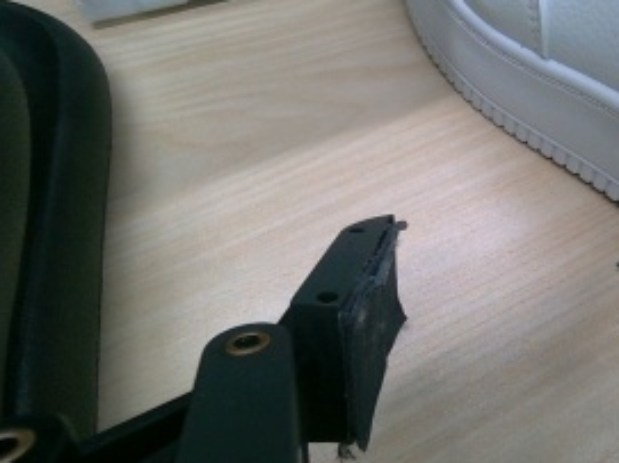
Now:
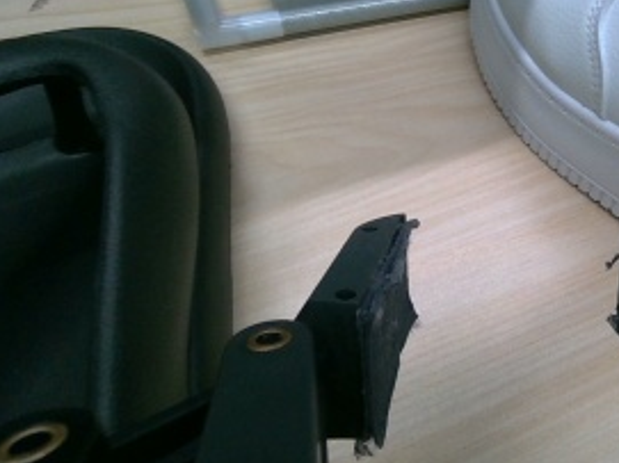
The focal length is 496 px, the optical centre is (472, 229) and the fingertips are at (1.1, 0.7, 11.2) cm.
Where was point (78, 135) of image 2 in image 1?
out of view
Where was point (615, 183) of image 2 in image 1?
[568, 134]
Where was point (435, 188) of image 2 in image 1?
[363, 157]
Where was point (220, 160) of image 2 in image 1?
[95, 140]
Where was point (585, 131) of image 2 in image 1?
[527, 75]
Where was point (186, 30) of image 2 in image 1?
[69, 3]
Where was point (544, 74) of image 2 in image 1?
[477, 14]
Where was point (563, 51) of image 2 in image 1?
out of view
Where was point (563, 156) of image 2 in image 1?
[507, 109]
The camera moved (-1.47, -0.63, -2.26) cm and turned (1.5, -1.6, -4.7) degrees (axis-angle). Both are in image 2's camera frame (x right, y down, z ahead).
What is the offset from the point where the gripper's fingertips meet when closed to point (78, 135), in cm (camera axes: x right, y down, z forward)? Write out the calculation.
Same point in image 1: out of view, so can't triangulate
Depth ≈ 15.6 cm
Right of the camera = (x − centre x) × depth / focal length = (78 − 472) × 15.6 / 496 = -12.4 cm
Down from the camera = (y − centre y) × depth / focal length = (135 − 229) × 15.6 / 496 = -3.0 cm
Offset = (right, down, depth) − fingertips = (-12.4, -3.0, 15.6) − (1.1, 0.7, 11.2) = (-13.5, -3.7, 4.4) cm
Would the fingertips close on that exact spot? no
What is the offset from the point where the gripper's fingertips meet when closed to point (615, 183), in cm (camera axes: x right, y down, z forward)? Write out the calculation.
Same point in image 1: (568, 134)
Lens distortion: small
Without the rotation = (568, 134) rotated by (-1.5, 1.6, 4.7) degrees = (589, 156)
Shift in y = 156 − 183 = -27 px
Pixels from centre = 156 − 229 = -73 px
Depth = (focal length × move down − pixels from centre × move ahead) / shift = (496 × (-0.63) − (-73) × (-2.26)) / (-27) = (-312.48 − 164.98) / (-27) = -477.46 / (-27) = 17.7 cm
Right of the camera = (x − centre x) × depth / focal length = (615 − 472) × 17.7 / 496 = 5.1 cm
Down from the camera = (y − centre y) × depth / focal length = (183 − 229) × 17.7 / 496 = -1.6 cm
Offset = (right, down, depth) − fingertips = (5.1, -1.6, 17.7) − (1.1, 0.7, 11.2) = (4.0, -2.3, 6.5) cm
Would the fingertips close on that exact spot? no
